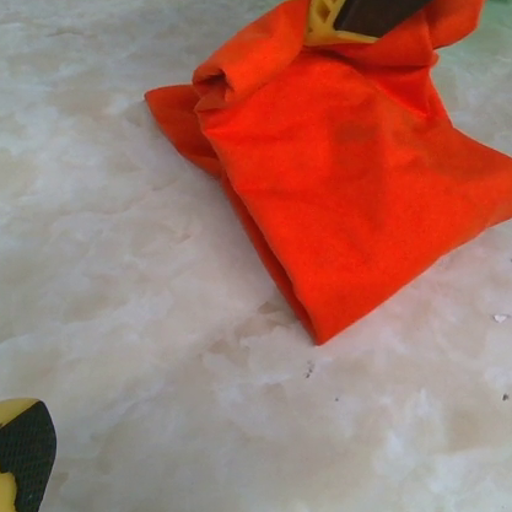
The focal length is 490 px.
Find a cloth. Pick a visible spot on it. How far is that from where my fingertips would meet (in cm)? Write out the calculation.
Where the fingertips would meet: at (291, 427), depth ~ 9.4 cm
Cloth: at (333, 147), depth ~ 28.6 cm
Forward = object depth - fingertip depth = 28.6 - 9.4 = 19.2 cm
Right of the fingertips ~ 2.6 cm
Down from the fingertips ~ -9.5 cm
Distance = sqrt(forward**2 + right**2 + down**2) = sqrt(19.2**2 + 2.6**2 + (-9.5)**2) = 21.6 cm
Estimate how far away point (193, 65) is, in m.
0.401
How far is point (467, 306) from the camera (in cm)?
29.6
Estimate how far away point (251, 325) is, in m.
0.269
